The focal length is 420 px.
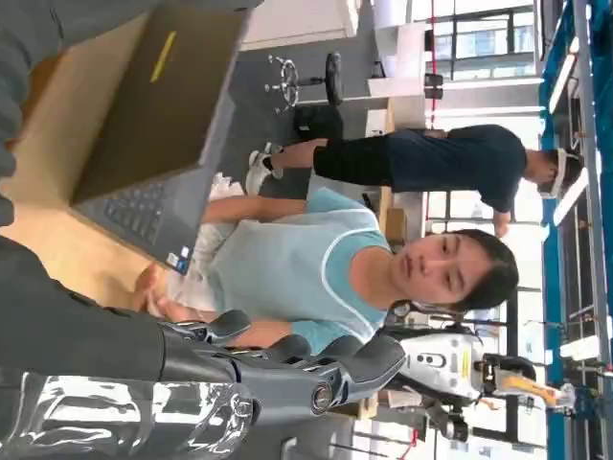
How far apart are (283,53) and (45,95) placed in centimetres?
284.5

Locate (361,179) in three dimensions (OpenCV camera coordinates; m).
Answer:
(0.311, -0.287, 2.377)

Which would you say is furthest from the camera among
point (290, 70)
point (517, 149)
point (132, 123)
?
point (290, 70)

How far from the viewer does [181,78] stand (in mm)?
419

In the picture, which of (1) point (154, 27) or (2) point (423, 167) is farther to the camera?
(2) point (423, 167)

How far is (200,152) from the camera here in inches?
13.16

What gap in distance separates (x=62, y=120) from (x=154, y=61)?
0.124m

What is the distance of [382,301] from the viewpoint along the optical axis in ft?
2.997

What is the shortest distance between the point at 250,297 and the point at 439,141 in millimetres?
1638

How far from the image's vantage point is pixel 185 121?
1.229ft

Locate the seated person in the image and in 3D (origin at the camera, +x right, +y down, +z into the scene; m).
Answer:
[321, 273], at (0.032, 0.097, 0.928)

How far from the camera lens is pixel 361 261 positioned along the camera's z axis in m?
0.928

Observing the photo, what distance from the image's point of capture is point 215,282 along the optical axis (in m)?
1.030

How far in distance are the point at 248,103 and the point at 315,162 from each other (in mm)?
568

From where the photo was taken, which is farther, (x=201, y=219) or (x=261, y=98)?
(x=261, y=98)

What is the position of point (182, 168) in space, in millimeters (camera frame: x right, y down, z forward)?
(-103, -51, 340)

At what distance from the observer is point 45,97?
436 millimetres

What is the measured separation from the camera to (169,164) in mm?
357
